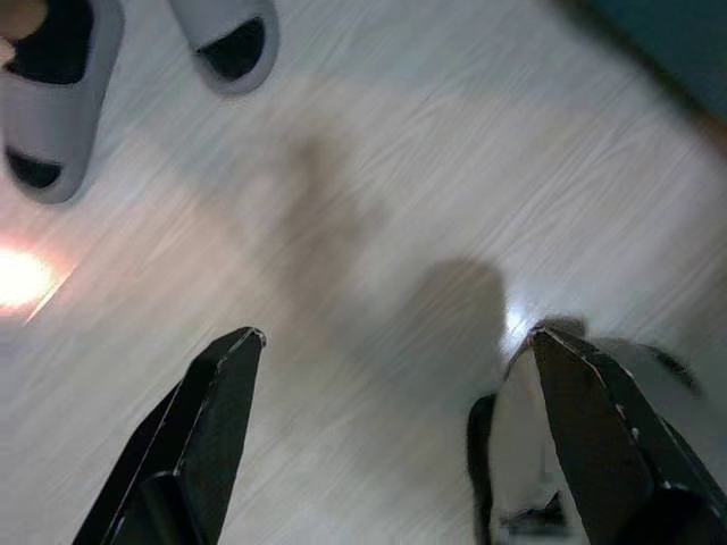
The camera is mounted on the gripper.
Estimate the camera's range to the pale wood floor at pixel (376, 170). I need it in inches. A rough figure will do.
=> 20 in
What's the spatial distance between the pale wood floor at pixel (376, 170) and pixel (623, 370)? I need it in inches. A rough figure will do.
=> 18 in
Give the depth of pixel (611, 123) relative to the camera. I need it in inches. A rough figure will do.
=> 19 in
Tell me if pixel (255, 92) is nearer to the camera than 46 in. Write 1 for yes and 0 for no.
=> 1
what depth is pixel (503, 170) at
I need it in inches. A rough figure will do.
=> 20 in
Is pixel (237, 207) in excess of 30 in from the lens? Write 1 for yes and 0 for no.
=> 0
